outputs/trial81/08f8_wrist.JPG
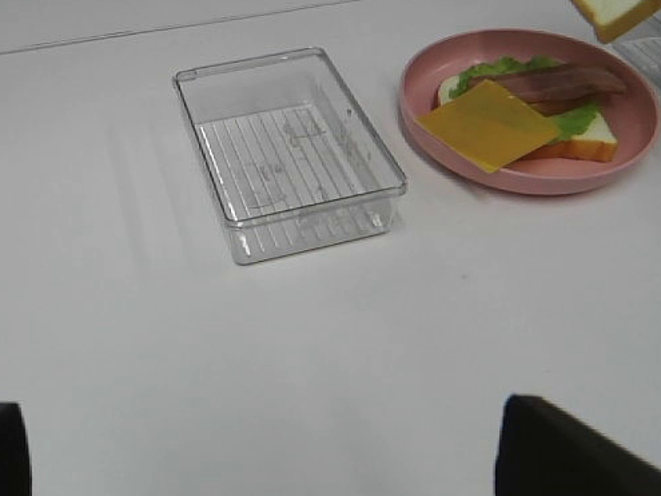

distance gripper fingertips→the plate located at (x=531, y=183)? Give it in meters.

0.441

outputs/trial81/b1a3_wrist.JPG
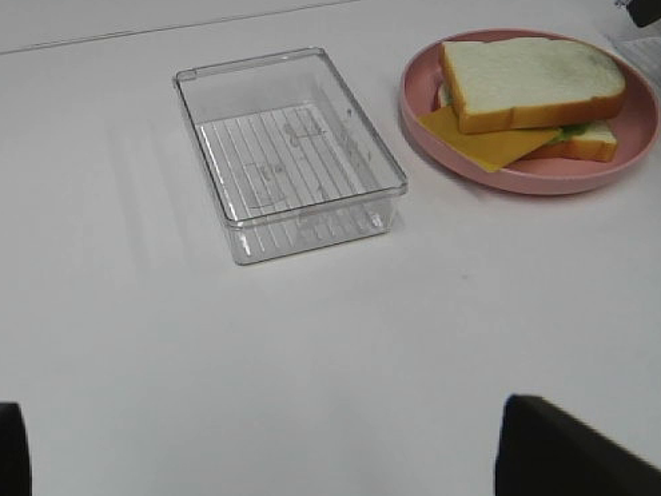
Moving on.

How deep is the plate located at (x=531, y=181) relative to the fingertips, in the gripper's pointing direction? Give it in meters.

0.384

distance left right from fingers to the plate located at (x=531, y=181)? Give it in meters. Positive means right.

0.208

